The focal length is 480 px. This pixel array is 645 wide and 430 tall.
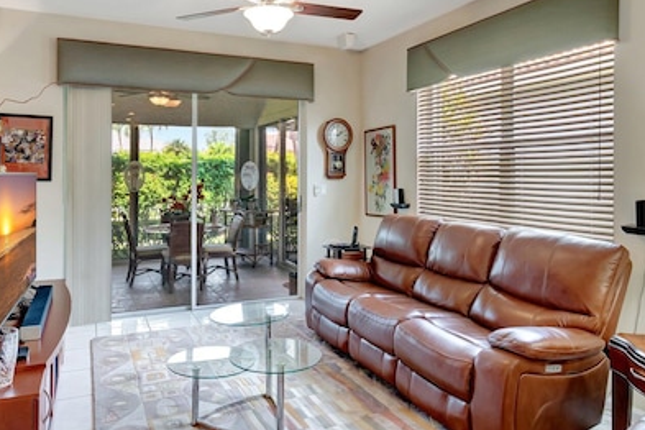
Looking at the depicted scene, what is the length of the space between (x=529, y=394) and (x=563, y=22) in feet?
7.54

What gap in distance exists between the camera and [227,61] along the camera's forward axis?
4632 millimetres

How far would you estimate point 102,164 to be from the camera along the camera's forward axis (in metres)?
4.28

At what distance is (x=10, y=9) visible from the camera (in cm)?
380

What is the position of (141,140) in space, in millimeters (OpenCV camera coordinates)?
(-1819, -757, 4631)

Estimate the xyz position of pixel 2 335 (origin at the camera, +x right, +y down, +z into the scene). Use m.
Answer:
(-1.20, 0.45, 1.75)

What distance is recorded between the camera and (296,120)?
5.31 meters

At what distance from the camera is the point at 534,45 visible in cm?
332

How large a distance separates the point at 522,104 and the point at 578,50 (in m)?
0.53

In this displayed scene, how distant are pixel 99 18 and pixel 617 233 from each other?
441cm

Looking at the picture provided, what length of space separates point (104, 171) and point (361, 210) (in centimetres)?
278

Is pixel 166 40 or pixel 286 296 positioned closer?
pixel 166 40

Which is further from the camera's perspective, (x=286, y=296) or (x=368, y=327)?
(x=286, y=296)

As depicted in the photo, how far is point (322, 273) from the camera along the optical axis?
160 inches

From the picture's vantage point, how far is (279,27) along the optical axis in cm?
305

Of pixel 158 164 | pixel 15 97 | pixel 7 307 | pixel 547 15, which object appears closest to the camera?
pixel 7 307

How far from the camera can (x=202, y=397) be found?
299 centimetres

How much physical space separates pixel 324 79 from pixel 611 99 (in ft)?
9.73

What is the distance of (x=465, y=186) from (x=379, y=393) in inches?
74.9

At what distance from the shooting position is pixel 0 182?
2.03 meters

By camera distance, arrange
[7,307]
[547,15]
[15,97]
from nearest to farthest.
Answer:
[7,307]
[547,15]
[15,97]

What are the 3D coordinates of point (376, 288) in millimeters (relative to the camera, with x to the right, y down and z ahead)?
(430, 582, 3981)

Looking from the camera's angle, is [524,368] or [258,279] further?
[258,279]
